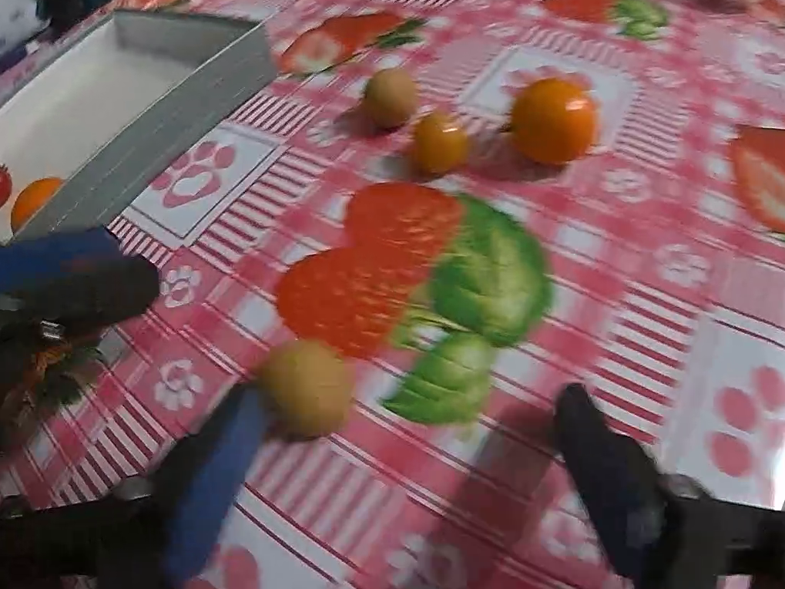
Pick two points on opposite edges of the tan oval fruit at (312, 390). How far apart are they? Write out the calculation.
Physical size: about 2.8 cm
Edge pixels: (287, 341), (334, 431)
Size in the image = sqrt((334 - 287)^2 + (431 - 341)^2) = 102 px
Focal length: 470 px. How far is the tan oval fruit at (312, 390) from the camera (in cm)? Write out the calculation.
Distance = focal length * physical size / size in the image = 470 * 2.8 / 102 = 12.9 cm
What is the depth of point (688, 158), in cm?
17.4
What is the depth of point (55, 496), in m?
0.12
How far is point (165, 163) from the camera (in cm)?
21.1
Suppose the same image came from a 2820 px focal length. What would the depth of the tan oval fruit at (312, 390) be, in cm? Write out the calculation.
Distance = focal length * physical size / size in the image = 2820 * 2.8 / 102 = 77.4 cm
